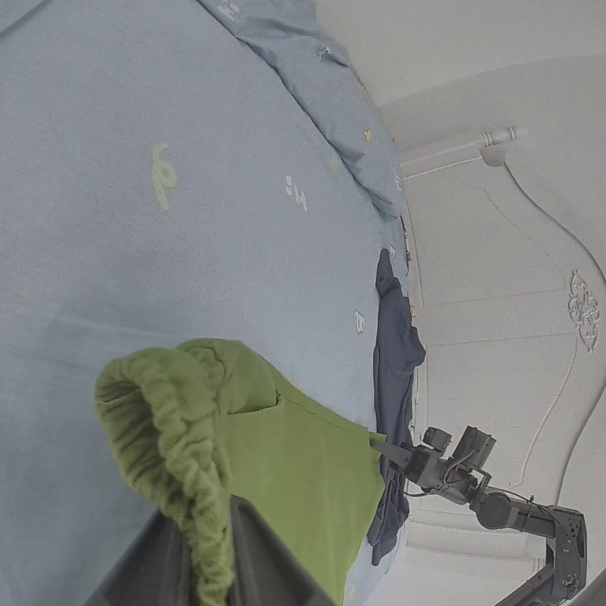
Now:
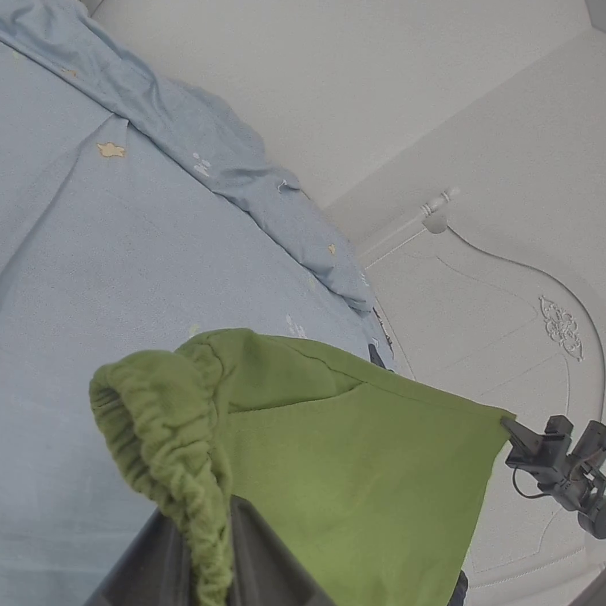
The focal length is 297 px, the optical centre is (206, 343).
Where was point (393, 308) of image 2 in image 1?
[423, 226]
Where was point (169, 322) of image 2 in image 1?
[132, 133]
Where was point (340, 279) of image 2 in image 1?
[369, 170]
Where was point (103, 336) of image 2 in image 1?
[52, 129]
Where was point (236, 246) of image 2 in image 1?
[245, 92]
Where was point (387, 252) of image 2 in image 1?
[433, 168]
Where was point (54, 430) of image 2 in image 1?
out of view
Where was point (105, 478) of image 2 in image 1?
[17, 251]
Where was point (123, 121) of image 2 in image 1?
out of view
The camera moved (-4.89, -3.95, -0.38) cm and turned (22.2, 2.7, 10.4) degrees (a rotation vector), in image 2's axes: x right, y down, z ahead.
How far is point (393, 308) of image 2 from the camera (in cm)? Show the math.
In image 1: (423, 226)
Lens distortion: too large to triangulate
Depth by eye ≈ 102.1 cm
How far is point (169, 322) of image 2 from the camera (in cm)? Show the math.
In image 1: (132, 133)
Lens distortion: too large to triangulate
Depth by eye ≈ 20.6 cm
